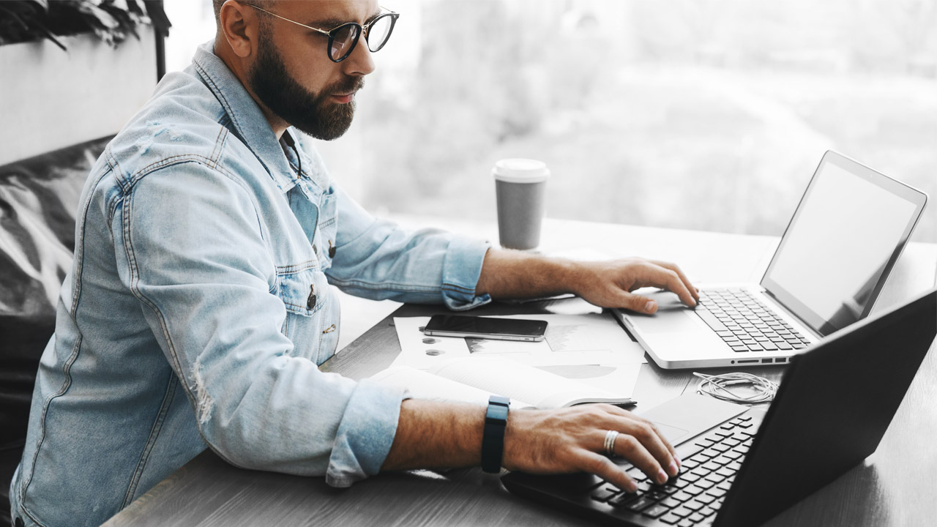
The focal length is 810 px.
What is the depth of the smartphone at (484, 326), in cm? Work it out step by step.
Edge pixels: (426, 324), (545, 332)
Real size parallel to the image plane ~ 16.5 cm
Size in the image = sqrt((545 - 426)**2 + (332 - 324)**2) = 119 px
Distance from the camera = focal length * real size / size in the image = 810 * 16.5 / 119 = 112.3 cm
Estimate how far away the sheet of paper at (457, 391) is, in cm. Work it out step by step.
Edge pixels: (390, 367), (521, 409)
Real size parallel to the image plane ~ 15.3 cm
Size in the image = sqrt((521 - 390)**2 + (409 - 367)**2) = 138 px
Distance from the camera = focal length * real size / size in the image = 810 * 15.3 / 138 = 89.8 cm
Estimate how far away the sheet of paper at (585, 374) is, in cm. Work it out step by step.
Edge pixels: (537, 367), (641, 367)
Real size parallel to the image plane ~ 12.5 cm
Size in the image = 641 - 537 = 104 px
Distance from the camera = focal length * real size / size in the image = 810 * 12.5 / 104 = 97.4 cm
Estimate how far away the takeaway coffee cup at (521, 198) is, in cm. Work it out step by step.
Edge pixels: (521, 158), (521, 250)
Real size parallel to the image plane ~ 16.7 cm
Size in the image = 250 - 158 = 92 px
Distance from the camera = focal length * real size / size in the image = 810 * 16.7 / 92 = 147.0 cm
